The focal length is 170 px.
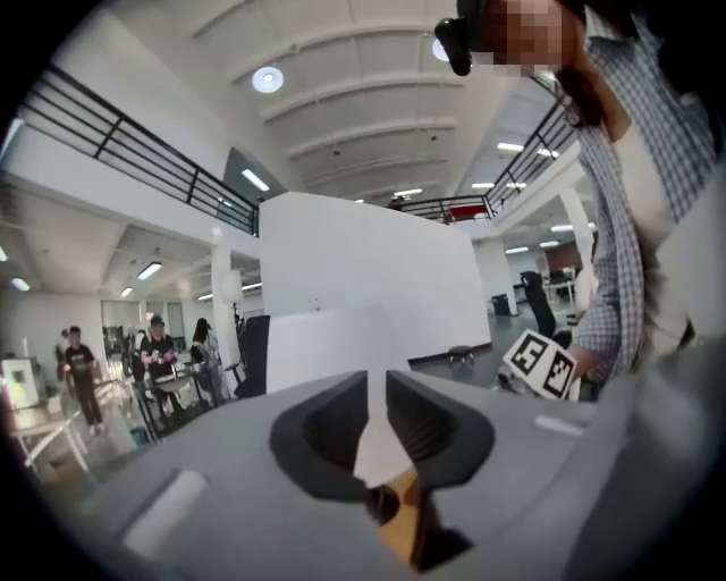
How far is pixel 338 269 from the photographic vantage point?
2.626 meters

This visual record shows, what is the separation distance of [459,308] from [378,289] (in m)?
1.290

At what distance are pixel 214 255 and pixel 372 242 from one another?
8.124 feet

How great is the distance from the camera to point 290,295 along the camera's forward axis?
8.756ft

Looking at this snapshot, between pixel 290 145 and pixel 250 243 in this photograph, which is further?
pixel 290 145

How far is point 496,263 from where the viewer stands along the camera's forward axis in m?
4.280

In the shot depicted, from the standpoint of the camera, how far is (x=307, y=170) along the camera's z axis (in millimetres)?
4721

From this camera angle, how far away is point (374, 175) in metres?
5.280

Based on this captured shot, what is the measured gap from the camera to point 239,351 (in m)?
1.869

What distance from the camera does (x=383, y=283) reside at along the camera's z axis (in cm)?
254.8

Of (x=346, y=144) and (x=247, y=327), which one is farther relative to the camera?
(x=346, y=144)

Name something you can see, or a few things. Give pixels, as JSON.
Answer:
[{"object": "white shade", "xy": [323, 346]}]

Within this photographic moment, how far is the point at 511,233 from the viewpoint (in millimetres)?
3573

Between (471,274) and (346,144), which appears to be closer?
(471,274)

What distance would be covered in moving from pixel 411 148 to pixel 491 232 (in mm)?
3413

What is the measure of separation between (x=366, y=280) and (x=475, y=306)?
1.755 metres

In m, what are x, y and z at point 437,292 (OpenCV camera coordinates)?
(1.024, 0.046, 2.481)

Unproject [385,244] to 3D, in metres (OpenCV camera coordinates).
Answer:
(0.243, -0.693, 2.593)
